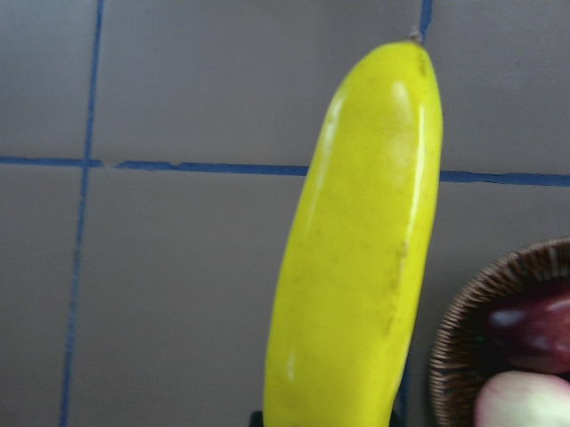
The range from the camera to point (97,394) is 493 millimeters.
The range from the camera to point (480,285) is 322 millimeters.
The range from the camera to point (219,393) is 440 millimeters.
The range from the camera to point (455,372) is 339 millimeters.
